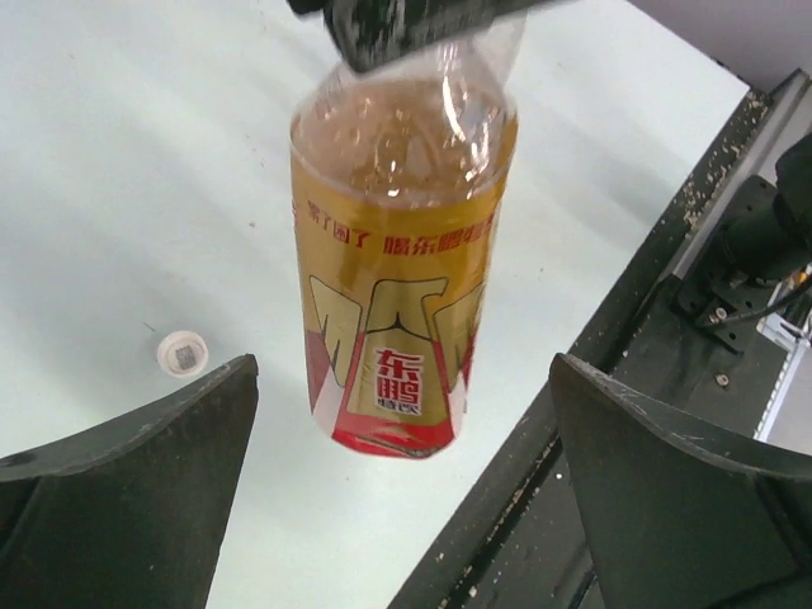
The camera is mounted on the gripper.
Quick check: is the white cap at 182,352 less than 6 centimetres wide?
yes
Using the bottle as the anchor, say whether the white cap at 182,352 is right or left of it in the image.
left
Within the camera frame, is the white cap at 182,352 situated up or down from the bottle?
down
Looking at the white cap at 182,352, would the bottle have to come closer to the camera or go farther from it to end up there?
farther
